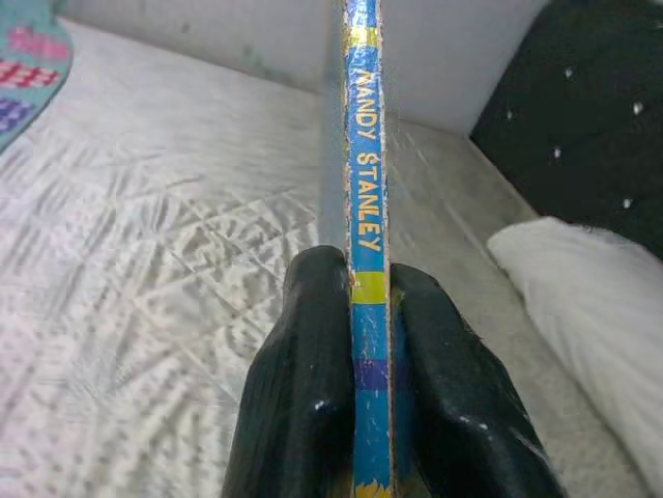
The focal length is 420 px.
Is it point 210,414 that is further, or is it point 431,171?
point 431,171

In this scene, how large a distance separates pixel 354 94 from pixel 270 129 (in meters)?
1.019

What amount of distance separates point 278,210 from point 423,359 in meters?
0.749

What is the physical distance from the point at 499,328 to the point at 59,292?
0.684 meters

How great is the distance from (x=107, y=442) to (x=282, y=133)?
2.703 feet

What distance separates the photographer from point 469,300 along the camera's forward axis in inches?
31.37

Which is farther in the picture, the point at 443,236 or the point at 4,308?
the point at 443,236

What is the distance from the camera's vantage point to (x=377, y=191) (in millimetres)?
83

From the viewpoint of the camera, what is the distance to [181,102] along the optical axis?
3.297ft

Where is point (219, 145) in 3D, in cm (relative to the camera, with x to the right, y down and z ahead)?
(-25.3, -22.3, 90.9)

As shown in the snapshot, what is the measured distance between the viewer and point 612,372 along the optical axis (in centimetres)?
64.3

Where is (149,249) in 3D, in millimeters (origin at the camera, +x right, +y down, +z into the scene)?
(-268, 1, 605)

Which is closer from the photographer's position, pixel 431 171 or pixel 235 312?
pixel 235 312

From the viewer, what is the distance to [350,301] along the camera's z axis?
75mm

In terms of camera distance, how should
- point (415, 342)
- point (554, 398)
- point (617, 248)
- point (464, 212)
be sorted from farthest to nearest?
point (464, 212), point (617, 248), point (554, 398), point (415, 342)

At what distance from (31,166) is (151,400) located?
1.497ft

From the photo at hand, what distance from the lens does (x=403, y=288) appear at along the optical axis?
0.248ft

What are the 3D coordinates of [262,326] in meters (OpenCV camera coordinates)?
(-0.099, 0.104, 0.565)

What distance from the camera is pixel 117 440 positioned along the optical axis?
0.400m

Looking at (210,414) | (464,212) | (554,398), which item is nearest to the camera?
(210,414)

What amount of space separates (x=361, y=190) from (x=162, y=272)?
1.821ft

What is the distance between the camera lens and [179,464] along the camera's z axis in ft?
1.320

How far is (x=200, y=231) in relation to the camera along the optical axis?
26.46 inches
